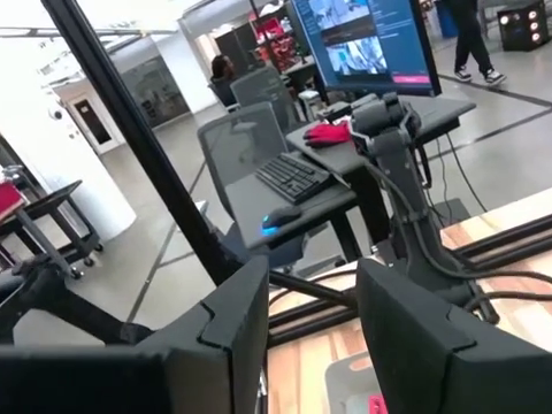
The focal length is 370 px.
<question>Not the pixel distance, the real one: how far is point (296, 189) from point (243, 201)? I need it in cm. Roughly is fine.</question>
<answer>27 cm</answer>
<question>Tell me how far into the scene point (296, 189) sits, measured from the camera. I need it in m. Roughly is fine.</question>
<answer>1.23 m</answer>
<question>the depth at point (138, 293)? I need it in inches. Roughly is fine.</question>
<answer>123 in</answer>
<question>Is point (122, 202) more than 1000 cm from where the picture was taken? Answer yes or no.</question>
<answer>no</answer>
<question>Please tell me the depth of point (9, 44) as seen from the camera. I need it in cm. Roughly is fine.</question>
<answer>360 cm</answer>
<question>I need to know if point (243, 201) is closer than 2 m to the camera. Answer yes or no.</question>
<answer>yes</answer>
